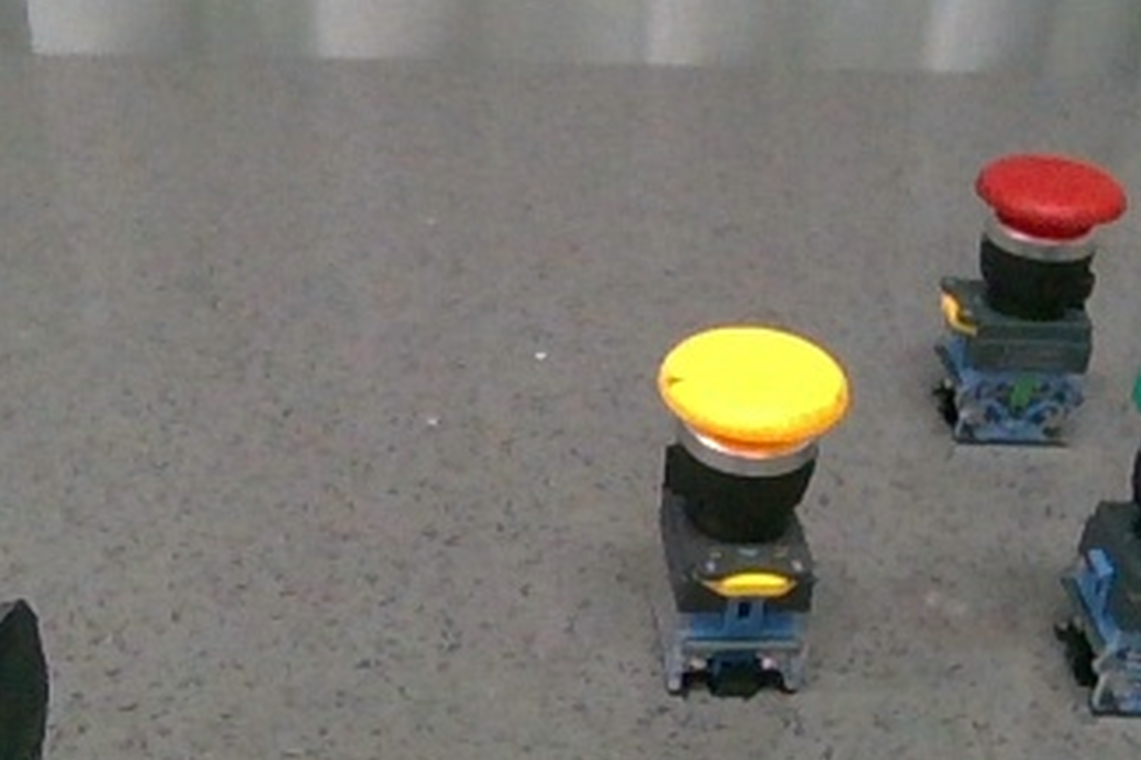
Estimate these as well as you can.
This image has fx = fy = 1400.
Query: Going by the photo, to move the red button seen at (x=1048, y=197) to where the yellow cap seen at (x=761, y=390) is, would you go right or left?
[a] left
[b] right
Result: [a] left
Query: Does the yellow cap seen at (x=761, y=390) have a width above 20 millimeters?
[a] Yes
[b] No
Result: [a] Yes
Query: Against the yellow cap seen at (x=761, y=390), is the red button seen at (x=1048, y=197) down or up in the picture?
[a] up
[b] down
Result: [a] up
